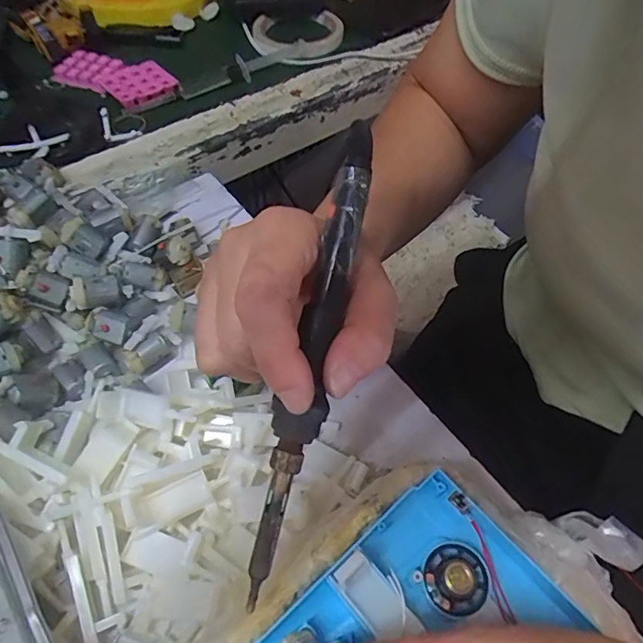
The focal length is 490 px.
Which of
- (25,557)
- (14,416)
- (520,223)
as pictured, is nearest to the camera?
(25,557)

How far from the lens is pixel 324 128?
482mm

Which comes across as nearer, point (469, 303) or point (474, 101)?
point (474, 101)

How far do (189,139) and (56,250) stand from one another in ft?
0.514

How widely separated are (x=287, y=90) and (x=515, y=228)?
0.806 metres

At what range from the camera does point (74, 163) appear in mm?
390

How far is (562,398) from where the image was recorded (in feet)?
1.200

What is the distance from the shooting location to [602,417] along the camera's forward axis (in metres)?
0.349

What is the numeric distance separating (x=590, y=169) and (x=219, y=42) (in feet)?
1.581

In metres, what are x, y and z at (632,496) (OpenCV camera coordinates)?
(0.212, 0.119, 0.333)

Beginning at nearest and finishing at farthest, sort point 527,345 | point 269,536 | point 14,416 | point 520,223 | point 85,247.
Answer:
point 269,536 < point 14,416 < point 85,247 < point 527,345 < point 520,223

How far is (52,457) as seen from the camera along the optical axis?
0.260 m

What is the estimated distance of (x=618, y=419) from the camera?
0.344 meters

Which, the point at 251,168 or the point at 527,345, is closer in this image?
the point at 527,345

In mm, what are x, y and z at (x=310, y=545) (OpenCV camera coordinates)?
(-5, 102, 223)

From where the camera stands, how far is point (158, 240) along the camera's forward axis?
13.16 inches

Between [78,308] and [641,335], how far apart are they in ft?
1.043

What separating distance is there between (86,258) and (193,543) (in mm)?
191

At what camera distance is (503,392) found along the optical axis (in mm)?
454

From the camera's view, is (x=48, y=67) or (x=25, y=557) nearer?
(x=25, y=557)

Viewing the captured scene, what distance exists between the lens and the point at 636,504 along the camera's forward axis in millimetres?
333

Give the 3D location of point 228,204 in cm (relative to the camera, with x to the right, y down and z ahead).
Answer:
(-7.2, -9.1, 38.2)

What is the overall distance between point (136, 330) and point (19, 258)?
0.087 m
